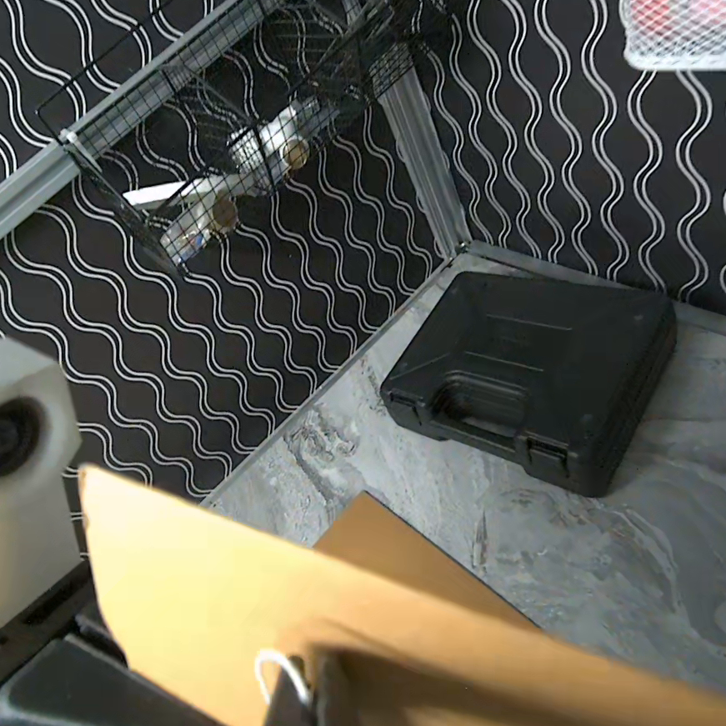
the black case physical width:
23 centimeters.
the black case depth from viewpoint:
53 centimeters.
